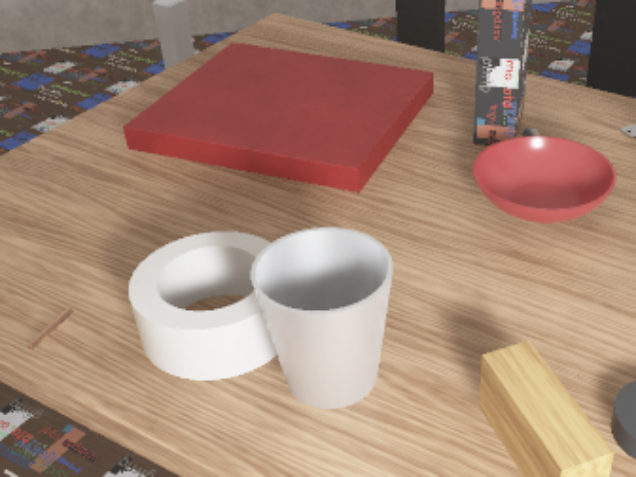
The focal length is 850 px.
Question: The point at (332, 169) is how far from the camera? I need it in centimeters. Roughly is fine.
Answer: About 80cm.

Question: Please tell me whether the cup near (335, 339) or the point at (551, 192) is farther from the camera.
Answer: The point at (551, 192).

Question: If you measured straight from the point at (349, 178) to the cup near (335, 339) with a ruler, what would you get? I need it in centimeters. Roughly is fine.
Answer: About 29cm.

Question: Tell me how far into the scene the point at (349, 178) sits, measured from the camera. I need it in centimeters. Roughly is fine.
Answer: About 80cm.

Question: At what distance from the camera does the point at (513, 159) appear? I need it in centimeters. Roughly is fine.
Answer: About 80cm.

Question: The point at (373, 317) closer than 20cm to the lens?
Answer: No.

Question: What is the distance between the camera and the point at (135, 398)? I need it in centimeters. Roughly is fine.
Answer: About 61cm.

